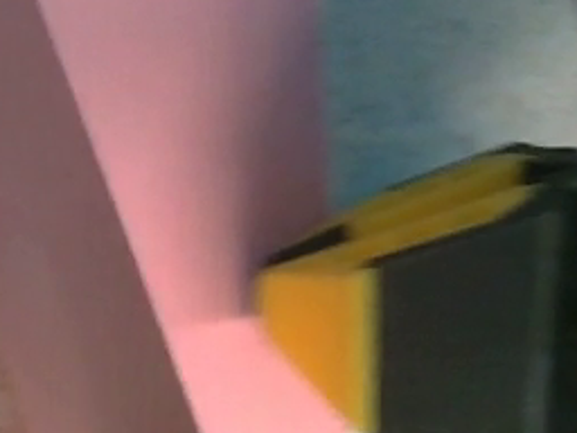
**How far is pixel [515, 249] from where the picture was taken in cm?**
15.5 cm

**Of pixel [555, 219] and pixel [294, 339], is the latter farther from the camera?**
yes

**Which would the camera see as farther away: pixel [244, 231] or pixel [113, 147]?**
pixel [244, 231]

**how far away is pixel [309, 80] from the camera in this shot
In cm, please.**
21.5 cm

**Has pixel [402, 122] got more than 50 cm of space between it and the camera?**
no

